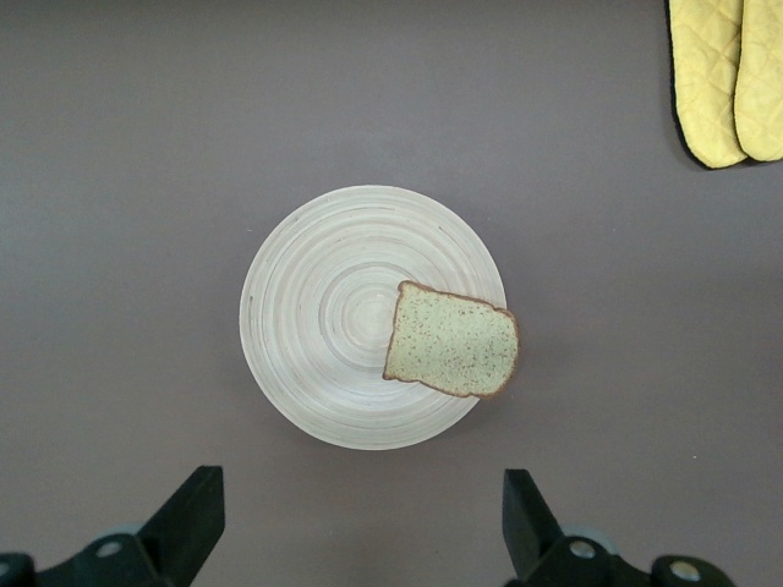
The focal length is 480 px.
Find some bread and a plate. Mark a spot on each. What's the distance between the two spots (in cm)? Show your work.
Bread: pixel (455, 345), depth ≈ 52.2 cm
Plate: pixel (327, 272), depth ≈ 55.0 cm
Difference across the image ≈ 16.7 cm
Depth difference = 55.0 - 52.2 = 2.8 cm
Total distance = √(difference across the image² + depth difference²) = √(16.7² + 2.8²) = 16.9 cm
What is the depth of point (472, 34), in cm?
52.8
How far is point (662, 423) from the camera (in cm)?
56.8
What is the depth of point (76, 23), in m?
0.535
